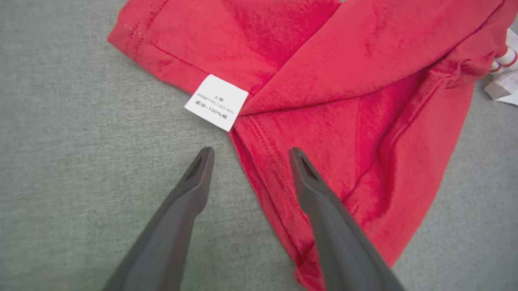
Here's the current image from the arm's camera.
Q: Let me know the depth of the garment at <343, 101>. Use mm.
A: 135
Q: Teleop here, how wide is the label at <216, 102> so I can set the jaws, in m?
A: 0.026
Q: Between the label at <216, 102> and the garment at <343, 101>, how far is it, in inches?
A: 3.4
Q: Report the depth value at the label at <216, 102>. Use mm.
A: 110
